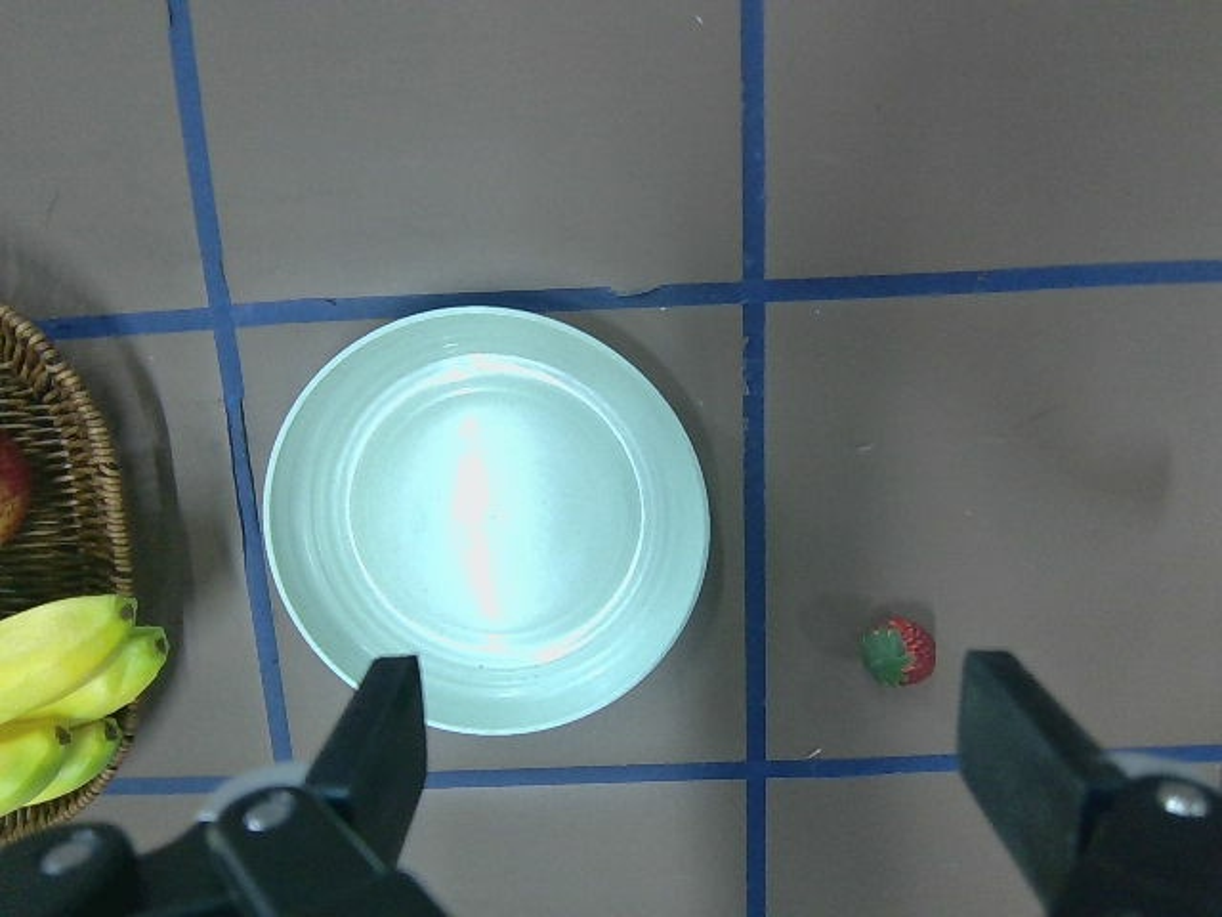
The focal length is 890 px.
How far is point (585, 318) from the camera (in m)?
0.400
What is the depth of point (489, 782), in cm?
45.5
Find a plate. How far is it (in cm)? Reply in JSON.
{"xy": [485, 501], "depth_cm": 41.4}
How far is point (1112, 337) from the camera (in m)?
0.397
